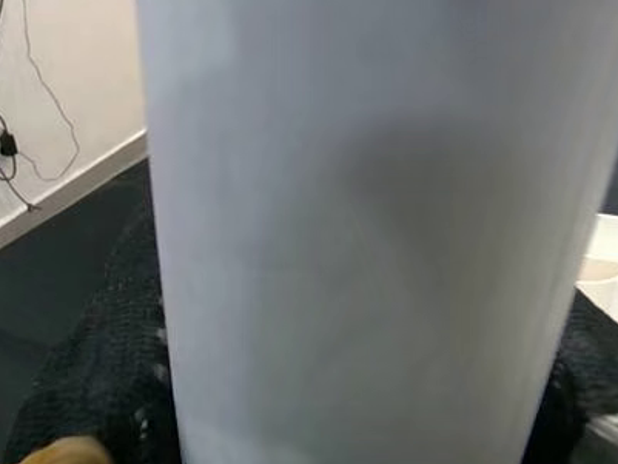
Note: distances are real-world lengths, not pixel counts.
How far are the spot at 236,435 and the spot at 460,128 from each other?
36 millimeters
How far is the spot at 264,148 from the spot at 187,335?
22 millimeters
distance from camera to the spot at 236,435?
63 millimeters
